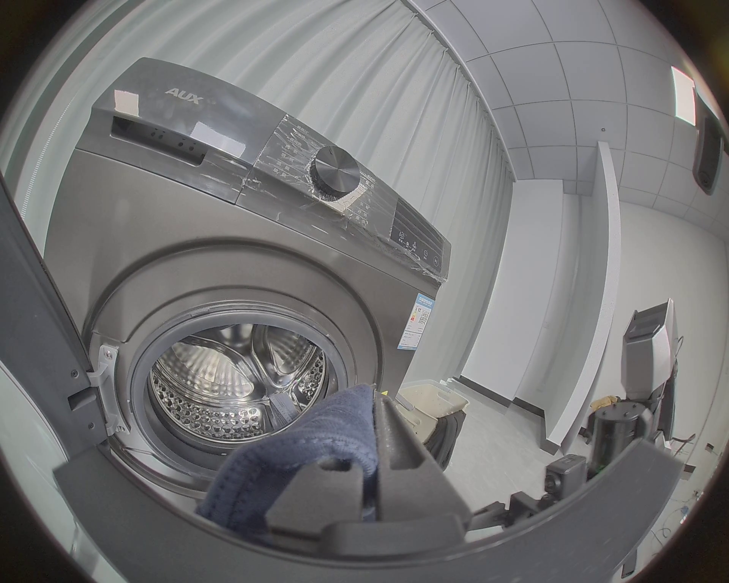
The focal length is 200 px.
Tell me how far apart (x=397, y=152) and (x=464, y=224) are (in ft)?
2.750

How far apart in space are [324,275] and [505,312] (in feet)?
8.092

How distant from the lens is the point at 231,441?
279mm

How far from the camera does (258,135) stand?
148mm

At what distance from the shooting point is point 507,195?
2.037 m

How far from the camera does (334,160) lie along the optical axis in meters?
0.193

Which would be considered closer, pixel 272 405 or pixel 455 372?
pixel 272 405

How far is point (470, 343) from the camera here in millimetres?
2125

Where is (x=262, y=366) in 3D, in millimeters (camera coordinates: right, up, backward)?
(-288, -215, -501)

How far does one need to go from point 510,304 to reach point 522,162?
74.88 inches

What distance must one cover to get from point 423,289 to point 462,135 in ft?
5.485

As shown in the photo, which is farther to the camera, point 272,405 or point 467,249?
point 467,249

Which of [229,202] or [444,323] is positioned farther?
[444,323]

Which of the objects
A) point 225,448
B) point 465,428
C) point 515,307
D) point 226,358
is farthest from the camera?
point 515,307

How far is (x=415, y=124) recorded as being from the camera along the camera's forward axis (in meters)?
0.949

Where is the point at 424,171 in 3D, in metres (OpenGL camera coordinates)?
(0.364, 0.725, -1.060)

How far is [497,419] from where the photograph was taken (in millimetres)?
1374

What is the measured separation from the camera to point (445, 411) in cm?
86.1

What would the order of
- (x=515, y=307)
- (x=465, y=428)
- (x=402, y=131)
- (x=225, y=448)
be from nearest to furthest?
(x=225, y=448) → (x=402, y=131) → (x=465, y=428) → (x=515, y=307)

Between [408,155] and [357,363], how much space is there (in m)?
1.130

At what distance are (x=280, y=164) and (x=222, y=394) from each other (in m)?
0.559

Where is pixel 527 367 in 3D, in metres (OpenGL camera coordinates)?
(1.779, -0.837, -1.684)

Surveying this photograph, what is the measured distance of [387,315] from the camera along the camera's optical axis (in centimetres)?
31.6
